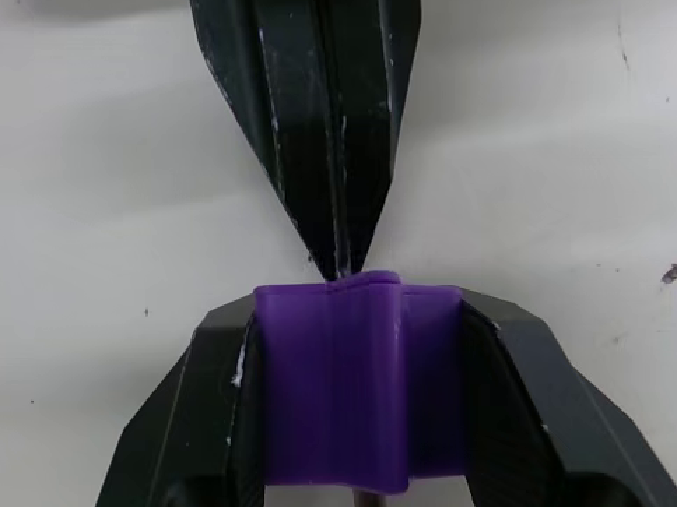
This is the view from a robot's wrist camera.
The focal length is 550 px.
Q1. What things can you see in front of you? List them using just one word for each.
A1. gripper, block, surface

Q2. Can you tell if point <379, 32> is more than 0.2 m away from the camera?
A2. no

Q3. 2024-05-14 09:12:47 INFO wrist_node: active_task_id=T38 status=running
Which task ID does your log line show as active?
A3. The active task ID is T38.

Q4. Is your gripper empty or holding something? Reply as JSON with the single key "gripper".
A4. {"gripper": "holding"}

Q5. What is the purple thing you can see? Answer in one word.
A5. Block

